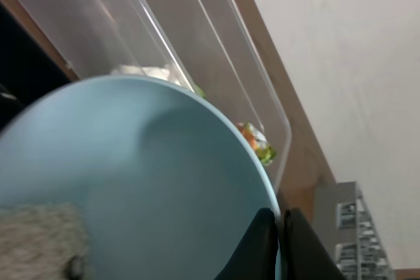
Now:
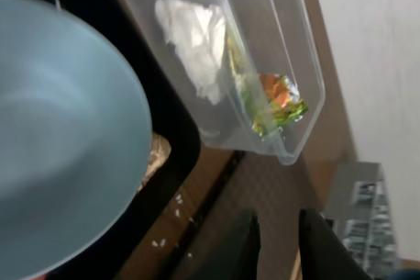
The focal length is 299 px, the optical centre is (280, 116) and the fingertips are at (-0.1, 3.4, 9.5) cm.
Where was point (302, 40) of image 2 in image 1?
[259, 82]
